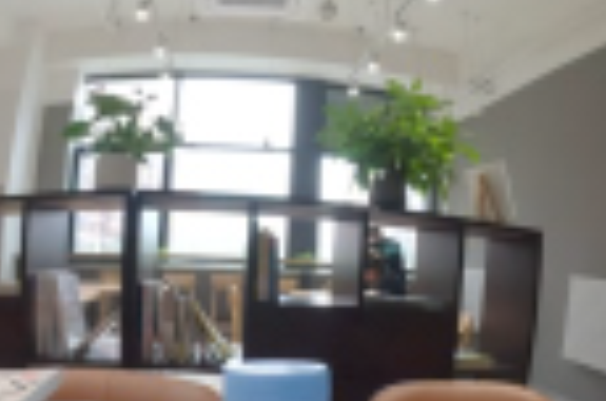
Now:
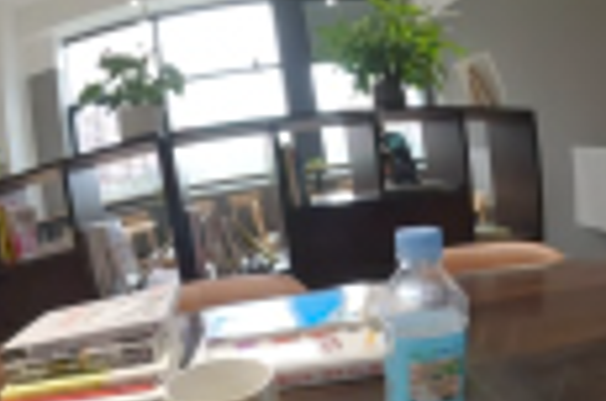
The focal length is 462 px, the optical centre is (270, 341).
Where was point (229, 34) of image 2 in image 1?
[247, 108]
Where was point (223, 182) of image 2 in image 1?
[210, 258]
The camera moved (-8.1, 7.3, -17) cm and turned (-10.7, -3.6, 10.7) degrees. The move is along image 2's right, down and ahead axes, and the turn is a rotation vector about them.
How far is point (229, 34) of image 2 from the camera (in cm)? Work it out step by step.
Same point in image 1: (247, 108)
Lens distortion: too large to triangulate
Depth by eye: about 532.3 cm
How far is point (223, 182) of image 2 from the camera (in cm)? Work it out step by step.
Same point in image 1: (210, 258)
Lens distortion: too large to triangulate
Depth by eye: about 558.2 cm
